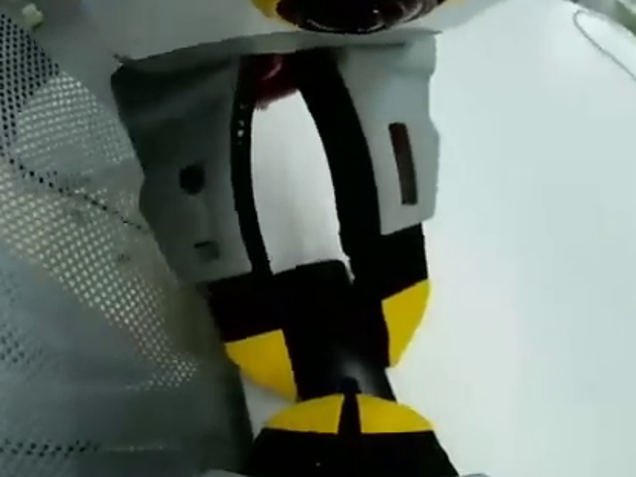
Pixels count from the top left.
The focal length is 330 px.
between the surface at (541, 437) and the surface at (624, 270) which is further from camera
The surface at (624, 270).

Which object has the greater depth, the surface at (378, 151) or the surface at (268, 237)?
The surface at (268, 237).

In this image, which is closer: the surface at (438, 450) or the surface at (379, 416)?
The surface at (438, 450).

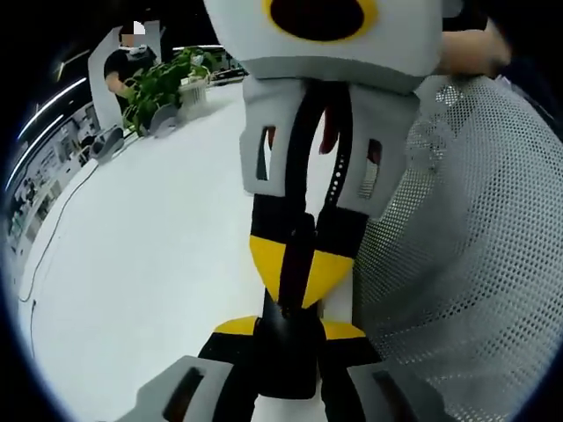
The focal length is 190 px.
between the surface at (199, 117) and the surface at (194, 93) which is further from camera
The surface at (199, 117).

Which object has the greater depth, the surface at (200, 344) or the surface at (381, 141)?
The surface at (200, 344).

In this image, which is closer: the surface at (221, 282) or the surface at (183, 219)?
The surface at (221, 282).

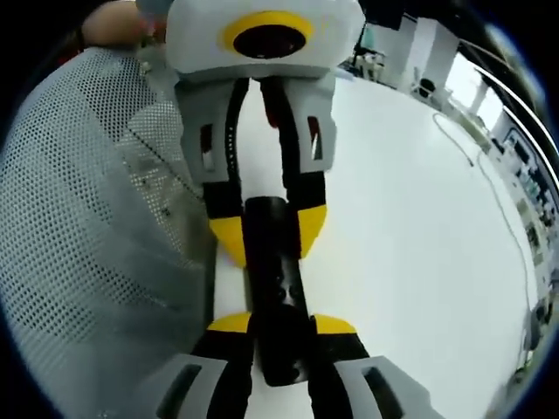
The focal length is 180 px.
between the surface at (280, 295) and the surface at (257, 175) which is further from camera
The surface at (257, 175).

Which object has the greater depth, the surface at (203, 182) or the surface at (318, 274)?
The surface at (318, 274).

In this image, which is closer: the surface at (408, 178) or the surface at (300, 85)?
The surface at (300, 85).

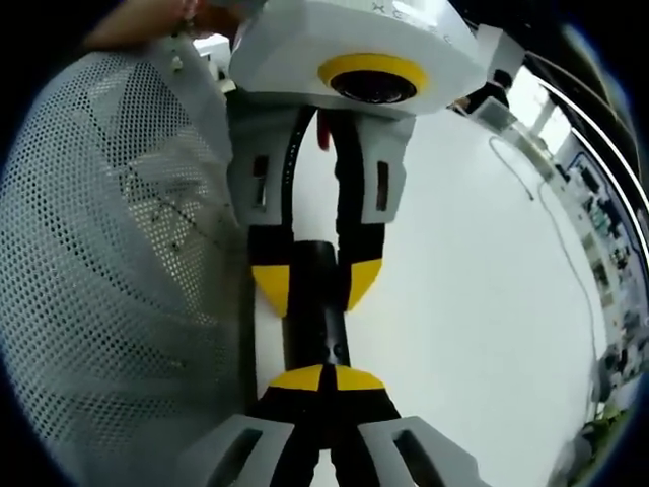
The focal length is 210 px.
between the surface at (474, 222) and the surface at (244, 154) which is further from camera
The surface at (474, 222).

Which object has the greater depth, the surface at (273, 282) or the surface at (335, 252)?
The surface at (335, 252).

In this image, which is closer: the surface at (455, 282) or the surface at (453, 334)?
The surface at (453, 334).

